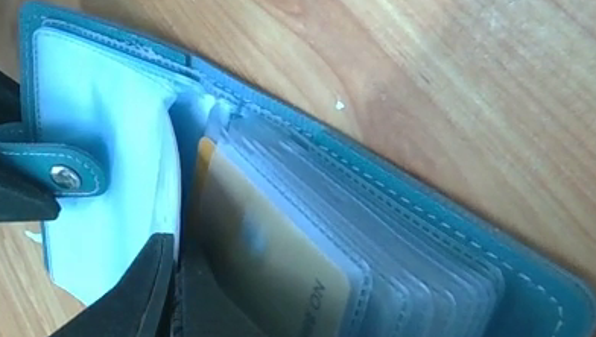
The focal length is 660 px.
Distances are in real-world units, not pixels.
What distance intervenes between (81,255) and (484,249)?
0.134 metres

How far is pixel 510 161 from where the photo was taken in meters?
0.111

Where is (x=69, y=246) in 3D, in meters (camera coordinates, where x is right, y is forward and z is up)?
(-0.074, 0.203, -0.025)

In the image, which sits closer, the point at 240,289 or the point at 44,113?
the point at 240,289

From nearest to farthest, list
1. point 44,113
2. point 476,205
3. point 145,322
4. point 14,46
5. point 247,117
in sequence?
point 145,322 < point 476,205 < point 247,117 < point 44,113 < point 14,46

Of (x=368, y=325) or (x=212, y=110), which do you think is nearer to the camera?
(x=368, y=325)

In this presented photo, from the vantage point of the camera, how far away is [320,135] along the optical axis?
0.134 metres

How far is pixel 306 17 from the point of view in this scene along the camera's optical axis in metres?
0.133

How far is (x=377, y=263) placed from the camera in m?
0.108

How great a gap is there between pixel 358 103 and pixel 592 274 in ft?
0.160

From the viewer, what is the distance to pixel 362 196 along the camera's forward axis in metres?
0.124

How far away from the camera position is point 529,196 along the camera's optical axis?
0.110 metres

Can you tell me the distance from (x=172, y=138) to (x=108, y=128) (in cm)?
3.3

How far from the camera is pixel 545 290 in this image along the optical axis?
0.353 feet

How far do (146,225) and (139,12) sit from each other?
5.8cm

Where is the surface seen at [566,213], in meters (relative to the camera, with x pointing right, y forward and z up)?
(0.040, 0.106, -0.007)

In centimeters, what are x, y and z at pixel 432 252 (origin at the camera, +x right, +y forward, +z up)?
(2.2, 11.2, -1.4)

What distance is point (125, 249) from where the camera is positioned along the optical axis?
0.608 feet

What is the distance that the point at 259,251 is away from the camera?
0.123 meters

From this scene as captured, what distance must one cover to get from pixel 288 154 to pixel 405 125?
0.078 feet

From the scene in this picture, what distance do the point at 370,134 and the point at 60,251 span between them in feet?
0.412

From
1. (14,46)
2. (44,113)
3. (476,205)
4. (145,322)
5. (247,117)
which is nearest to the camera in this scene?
(145,322)

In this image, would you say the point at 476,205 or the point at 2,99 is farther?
the point at 2,99
